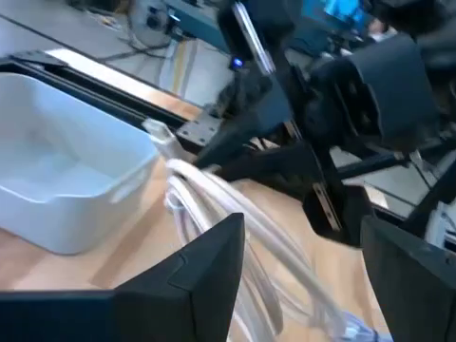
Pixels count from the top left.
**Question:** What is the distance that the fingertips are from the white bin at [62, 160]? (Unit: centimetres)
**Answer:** About 38.5 cm.

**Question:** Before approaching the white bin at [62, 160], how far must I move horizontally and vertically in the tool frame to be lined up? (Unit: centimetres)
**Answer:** 27.5 cm to the left, 5.7 cm down.

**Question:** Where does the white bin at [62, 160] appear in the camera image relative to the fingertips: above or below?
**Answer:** Above.

